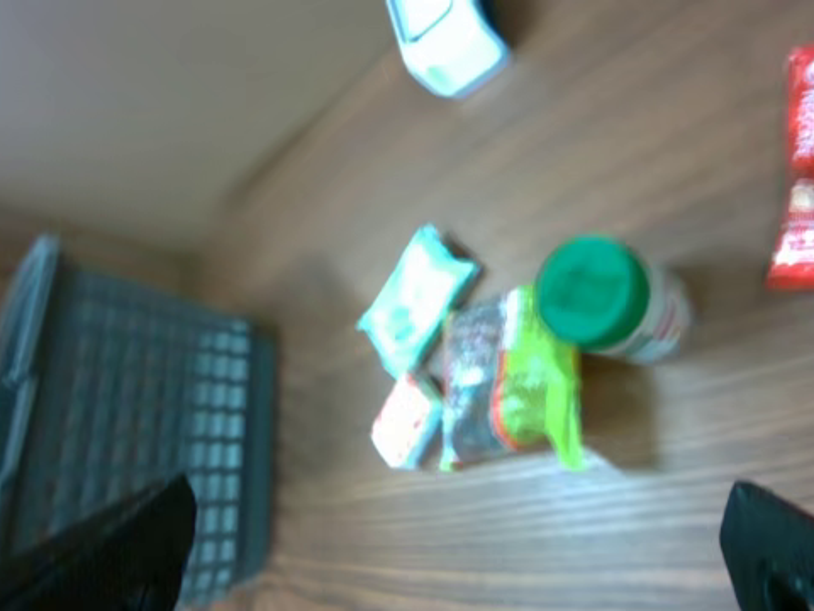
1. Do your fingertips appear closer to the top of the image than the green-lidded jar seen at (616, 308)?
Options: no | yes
no
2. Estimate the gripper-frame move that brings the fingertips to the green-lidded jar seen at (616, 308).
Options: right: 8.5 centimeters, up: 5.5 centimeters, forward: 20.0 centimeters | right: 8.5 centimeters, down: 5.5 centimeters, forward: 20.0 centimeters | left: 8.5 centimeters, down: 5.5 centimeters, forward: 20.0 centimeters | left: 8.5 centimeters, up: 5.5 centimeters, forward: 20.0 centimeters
right: 8.5 centimeters, down: 5.5 centimeters, forward: 20.0 centimeters
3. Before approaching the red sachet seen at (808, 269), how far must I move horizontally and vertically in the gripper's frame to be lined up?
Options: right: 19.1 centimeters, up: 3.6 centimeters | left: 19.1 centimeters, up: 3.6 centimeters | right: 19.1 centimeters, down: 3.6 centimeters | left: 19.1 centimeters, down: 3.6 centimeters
right: 19.1 centimeters, down: 3.6 centimeters
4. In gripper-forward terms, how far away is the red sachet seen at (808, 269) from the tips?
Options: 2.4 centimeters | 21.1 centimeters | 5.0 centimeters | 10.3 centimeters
21.1 centimeters
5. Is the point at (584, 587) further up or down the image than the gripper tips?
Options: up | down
down
